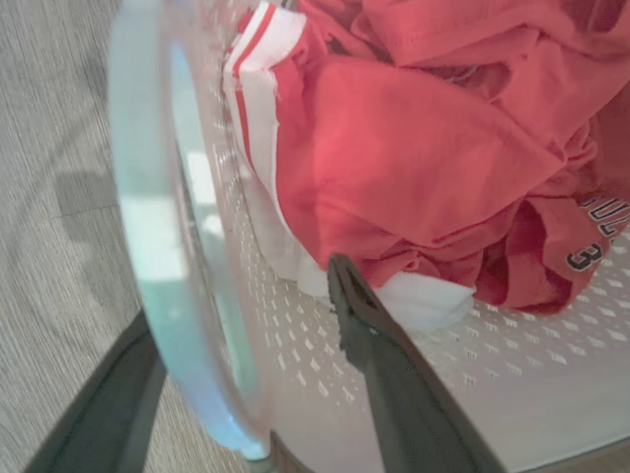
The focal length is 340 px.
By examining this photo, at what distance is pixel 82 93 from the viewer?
0.617ft

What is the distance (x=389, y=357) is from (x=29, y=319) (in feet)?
0.897

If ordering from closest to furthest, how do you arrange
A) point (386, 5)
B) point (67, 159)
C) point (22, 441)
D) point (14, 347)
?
point (386, 5)
point (67, 159)
point (14, 347)
point (22, 441)

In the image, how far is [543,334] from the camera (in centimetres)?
19.6

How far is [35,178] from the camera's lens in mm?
196

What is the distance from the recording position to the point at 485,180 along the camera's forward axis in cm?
16.9

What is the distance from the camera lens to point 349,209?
0.161 m

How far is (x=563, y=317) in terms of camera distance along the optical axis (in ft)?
0.667

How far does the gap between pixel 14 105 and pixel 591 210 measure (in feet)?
1.194

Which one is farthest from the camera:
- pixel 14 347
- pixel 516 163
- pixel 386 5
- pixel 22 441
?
pixel 22 441

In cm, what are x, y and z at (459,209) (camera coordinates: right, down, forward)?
(7.0, -1.4, 17.4)

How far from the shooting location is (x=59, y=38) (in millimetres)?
176

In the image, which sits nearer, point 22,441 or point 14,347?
point 14,347

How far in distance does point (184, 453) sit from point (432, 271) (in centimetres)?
26.5

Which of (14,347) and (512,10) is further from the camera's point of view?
(14,347)

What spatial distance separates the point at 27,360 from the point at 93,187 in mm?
149

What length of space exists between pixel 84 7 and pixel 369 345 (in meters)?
0.239

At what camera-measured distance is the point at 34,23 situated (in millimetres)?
170

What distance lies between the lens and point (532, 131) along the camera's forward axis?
0.549 feet

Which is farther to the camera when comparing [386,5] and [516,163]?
[516,163]

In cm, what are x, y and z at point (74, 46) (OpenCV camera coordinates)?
(-14.5, -11.5, 17.9)

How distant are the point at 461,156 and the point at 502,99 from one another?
30 mm

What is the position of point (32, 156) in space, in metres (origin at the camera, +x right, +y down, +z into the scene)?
(-0.182, -0.052, 0.191)
